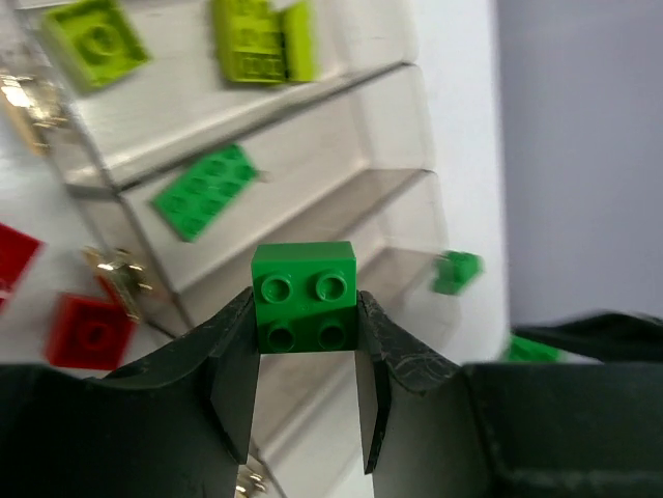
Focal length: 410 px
the spot at pixel <282, 300> depth from viewpoint ... 0.125m
more distant: the spot at pixel <424, 206> or the spot at pixel <375, 441> ... the spot at pixel <424, 206>
more distant of the spot at pixel <542, 122> / the spot at pixel <218, 199> ... the spot at pixel <542, 122>
